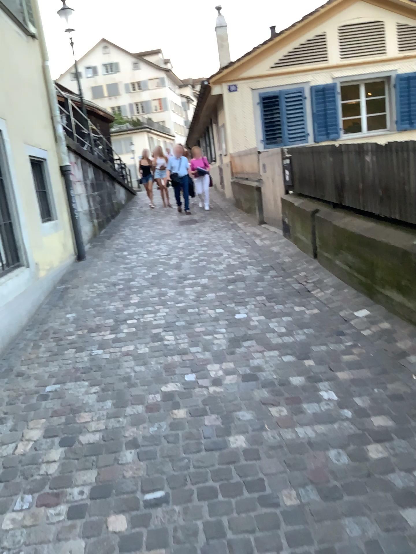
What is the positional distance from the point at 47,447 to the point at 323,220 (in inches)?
133

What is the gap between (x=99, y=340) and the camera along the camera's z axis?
3.69 meters

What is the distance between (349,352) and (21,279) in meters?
3.11

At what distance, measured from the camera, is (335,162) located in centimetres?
445

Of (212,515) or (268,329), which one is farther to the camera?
(268,329)

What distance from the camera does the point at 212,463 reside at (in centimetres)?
207

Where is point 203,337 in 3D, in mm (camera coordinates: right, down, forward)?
(-26, 512, 3551)

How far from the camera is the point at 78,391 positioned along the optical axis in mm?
2850

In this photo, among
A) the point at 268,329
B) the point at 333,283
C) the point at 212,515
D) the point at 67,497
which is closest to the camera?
the point at 212,515

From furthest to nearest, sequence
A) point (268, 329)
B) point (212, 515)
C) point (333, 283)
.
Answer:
point (333, 283), point (268, 329), point (212, 515)

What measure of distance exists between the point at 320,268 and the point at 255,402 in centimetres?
266

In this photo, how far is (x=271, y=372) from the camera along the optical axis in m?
2.89

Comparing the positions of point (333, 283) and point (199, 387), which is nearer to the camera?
point (199, 387)

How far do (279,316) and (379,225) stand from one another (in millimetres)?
1091

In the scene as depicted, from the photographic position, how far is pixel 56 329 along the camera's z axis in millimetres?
4055

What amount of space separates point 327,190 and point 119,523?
3898 mm

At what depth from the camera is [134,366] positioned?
10.4 feet

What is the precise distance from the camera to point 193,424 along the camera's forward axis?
2387 millimetres

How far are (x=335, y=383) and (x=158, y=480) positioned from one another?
3.96 feet

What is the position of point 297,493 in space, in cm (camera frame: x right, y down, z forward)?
(36, 89, 186)

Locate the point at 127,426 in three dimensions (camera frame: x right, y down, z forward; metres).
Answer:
(-0.41, 0.81, 2.42)

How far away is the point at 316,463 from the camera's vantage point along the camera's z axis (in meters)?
2.02
